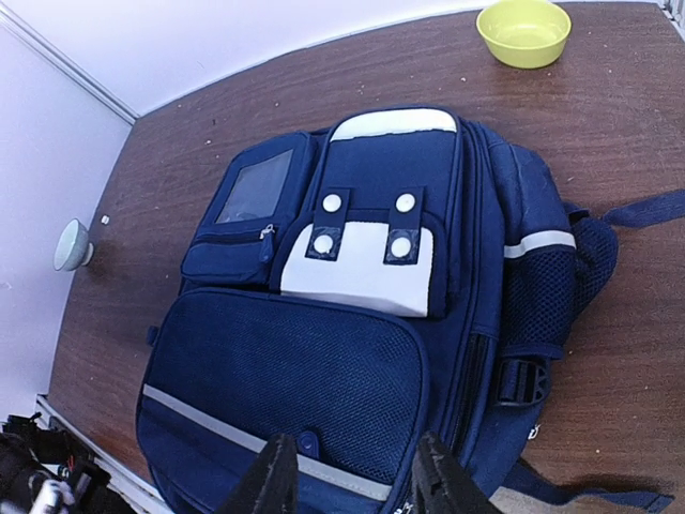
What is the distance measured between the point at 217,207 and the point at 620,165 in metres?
0.413

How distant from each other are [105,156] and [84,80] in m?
0.208

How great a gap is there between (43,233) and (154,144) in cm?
33.0

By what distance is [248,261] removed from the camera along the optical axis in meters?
0.283

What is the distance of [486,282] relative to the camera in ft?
0.778

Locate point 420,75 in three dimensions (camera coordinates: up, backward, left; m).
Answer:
(0.232, -0.425, -0.094)

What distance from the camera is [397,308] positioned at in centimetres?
23.0

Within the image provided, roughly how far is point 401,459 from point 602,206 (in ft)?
0.906

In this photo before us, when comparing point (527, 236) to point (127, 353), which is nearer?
point (527, 236)

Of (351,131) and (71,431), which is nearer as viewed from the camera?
(351,131)

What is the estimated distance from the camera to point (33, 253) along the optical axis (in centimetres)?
58.0

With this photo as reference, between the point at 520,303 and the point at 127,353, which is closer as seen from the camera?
the point at 520,303

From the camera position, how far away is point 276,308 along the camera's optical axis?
24.6 centimetres

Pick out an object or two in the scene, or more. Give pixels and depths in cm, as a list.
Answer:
- bag (353, 289): 24.6 cm
- small pale cup (73, 244): 55.3 cm

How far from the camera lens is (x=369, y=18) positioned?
50.8 centimetres

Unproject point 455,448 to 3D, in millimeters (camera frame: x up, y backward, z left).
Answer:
(-119, -196, -66)

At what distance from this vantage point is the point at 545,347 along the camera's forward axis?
0.202 m

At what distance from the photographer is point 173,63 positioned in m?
0.635
